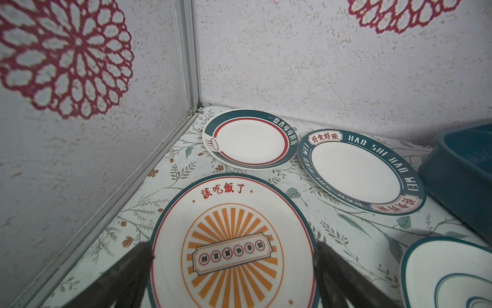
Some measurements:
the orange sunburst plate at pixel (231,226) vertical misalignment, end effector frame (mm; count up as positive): -84
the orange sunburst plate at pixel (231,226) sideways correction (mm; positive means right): +2
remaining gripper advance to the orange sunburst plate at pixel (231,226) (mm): 91
